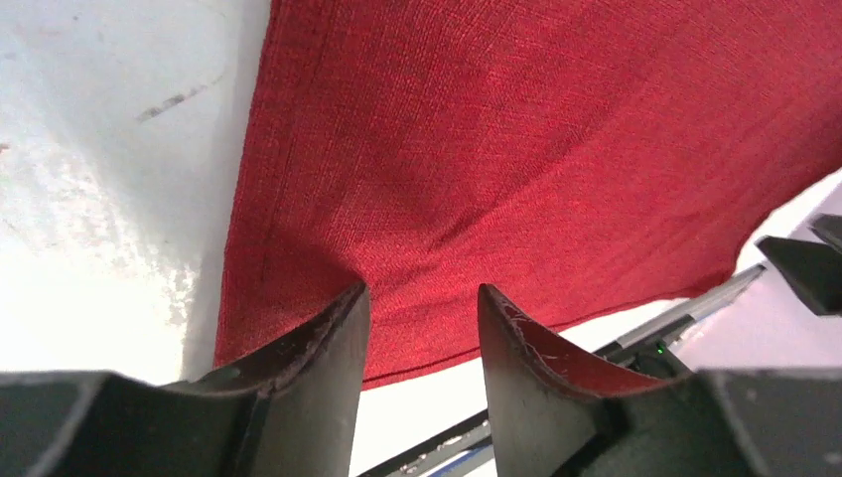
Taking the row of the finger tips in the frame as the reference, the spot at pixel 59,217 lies above it.
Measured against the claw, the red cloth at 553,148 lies right.
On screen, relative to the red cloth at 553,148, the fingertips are lower.
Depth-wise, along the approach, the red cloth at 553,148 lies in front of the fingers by 4 cm.
